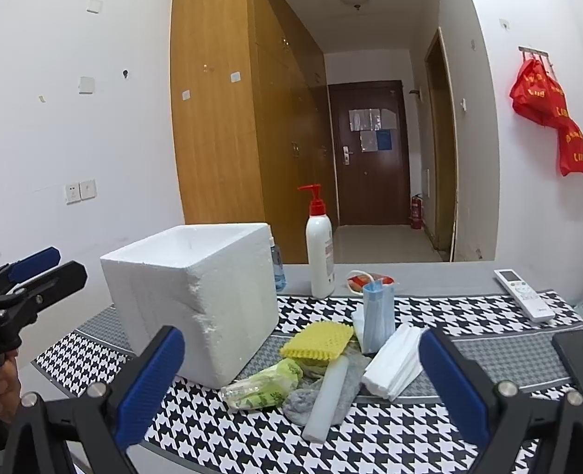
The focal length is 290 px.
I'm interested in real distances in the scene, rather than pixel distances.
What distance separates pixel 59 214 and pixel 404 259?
2.700 m

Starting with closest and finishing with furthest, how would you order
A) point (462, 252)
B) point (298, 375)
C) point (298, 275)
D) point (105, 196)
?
point (298, 375) → point (298, 275) → point (105, 196) → point (462, 252)

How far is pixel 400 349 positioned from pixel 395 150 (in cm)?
374.6

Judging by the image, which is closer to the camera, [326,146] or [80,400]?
[80,400]

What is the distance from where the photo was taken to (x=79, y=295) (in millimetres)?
1017

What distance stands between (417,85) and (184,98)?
2.873 metres

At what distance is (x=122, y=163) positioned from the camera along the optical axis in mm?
1274

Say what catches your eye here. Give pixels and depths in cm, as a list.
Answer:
- white remote (524,294): 35.0 cm
- green plastic packet (264,386): 26.3 cm
- yellow sponge (317,341): 33.3 cm
- pump bottle (320,250): 47.9 cm
- blue face mask pack (378,314): 31.5 cm
- white foam stick (328,397): 25.3 cm

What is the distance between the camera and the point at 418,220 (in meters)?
3.501

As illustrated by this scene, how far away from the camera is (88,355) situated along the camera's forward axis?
0.356 meters

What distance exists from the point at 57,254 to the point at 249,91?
1.482 meters

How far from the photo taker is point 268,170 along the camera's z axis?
1.682 metres

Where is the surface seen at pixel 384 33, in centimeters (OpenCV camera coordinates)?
(110.3, -250.4, 267.3)

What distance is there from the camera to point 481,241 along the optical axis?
139.4cm

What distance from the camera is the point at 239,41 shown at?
1363mm

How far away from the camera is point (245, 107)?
4.839 feet

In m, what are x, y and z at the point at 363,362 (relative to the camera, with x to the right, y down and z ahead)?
(0.081, 0.142, 0.293)

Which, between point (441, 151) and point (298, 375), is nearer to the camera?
point (298, 375)
